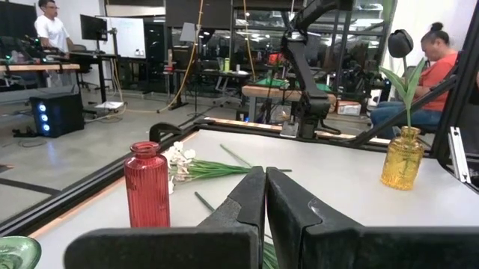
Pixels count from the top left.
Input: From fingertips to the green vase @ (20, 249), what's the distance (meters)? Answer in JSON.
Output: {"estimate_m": 0.147}
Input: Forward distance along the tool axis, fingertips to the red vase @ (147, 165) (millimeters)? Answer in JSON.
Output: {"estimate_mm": 162}
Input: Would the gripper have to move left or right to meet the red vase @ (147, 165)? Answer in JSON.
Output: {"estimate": "left"}
